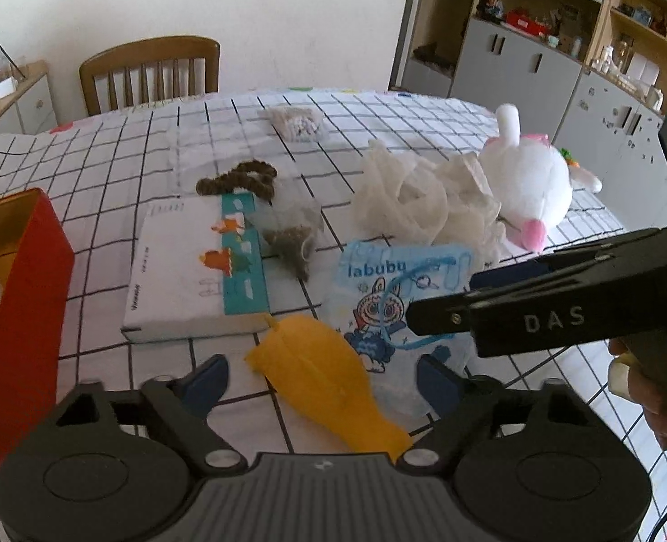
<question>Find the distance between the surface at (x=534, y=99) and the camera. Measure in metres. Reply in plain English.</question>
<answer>From where the picture was taken, the surface at (x=534, y=99) is about 1.674 metres away.</answer>
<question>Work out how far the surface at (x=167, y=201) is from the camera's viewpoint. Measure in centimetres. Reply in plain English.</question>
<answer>From where the picture was taken, the surface at (x=167, y=201) is about 22.7 centimetres away.</answer>
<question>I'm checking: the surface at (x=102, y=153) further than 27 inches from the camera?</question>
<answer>No.</answer>
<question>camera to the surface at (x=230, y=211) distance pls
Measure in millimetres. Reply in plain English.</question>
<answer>The surface at (x=230, y=211) appears at a camera distance of 226 millimetres.</answer>
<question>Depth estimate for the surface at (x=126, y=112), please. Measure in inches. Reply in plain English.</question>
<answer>The z-distance from the camera to the surface at (x=126, y=112) is 14.9 inches.</answer>
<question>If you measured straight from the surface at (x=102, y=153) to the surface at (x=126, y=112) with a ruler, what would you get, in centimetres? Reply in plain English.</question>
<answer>The straight-line distance between the surface at (x=102, y=153) and the surface at (x=126, y=112) is 12.9 centimetres.</answer>
